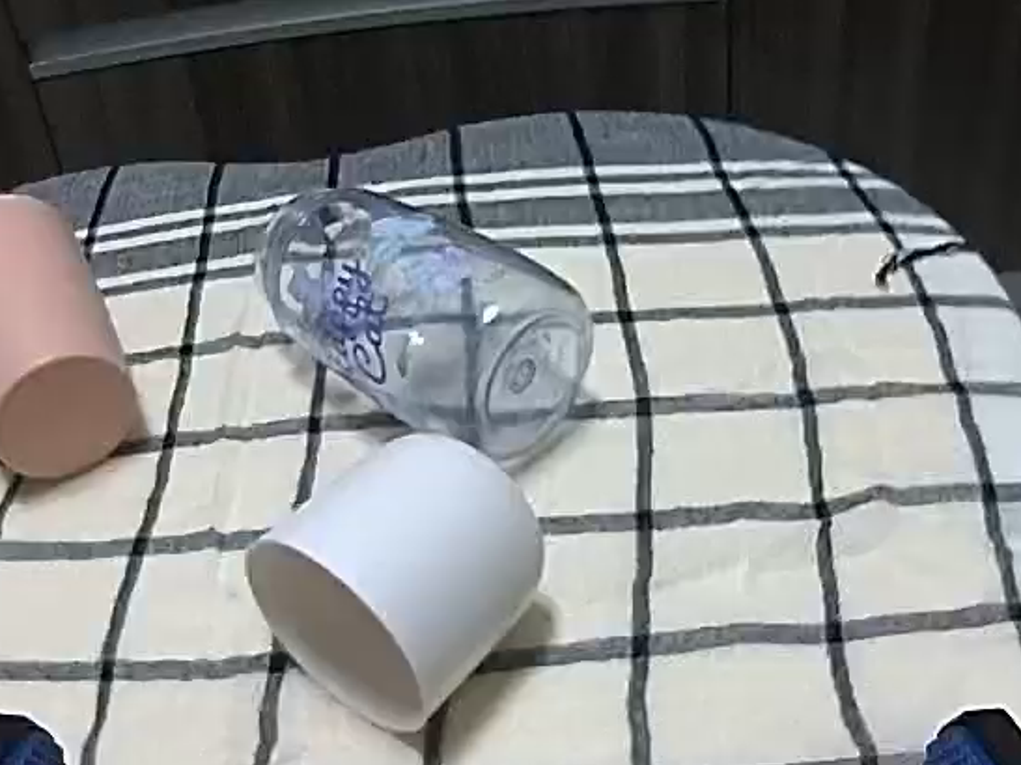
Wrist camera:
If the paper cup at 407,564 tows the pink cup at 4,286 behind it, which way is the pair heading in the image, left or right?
right
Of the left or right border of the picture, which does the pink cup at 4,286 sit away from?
right
